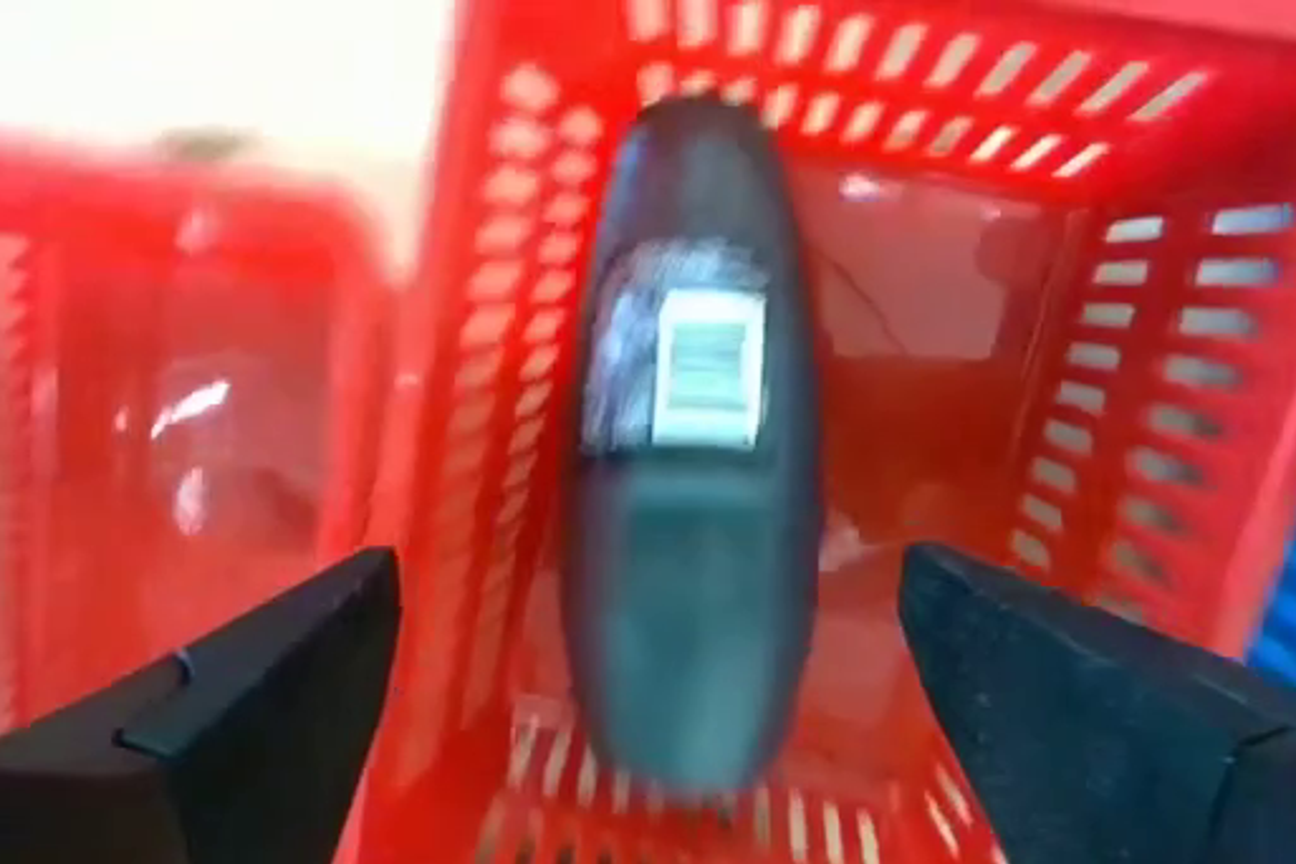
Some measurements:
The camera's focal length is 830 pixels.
Compared to 7 cm, is the dark grey bottle wider? Write 1 for yes and 0 for no.
Answer: 0
How long is the dark grey bottle, as best you can tell? (Unit: centimetres)
Answer: Approximately 11.7 cm
Range to the dark grey bottle? (Unit: centimetres)
Answer: Approximately 12.8 cm
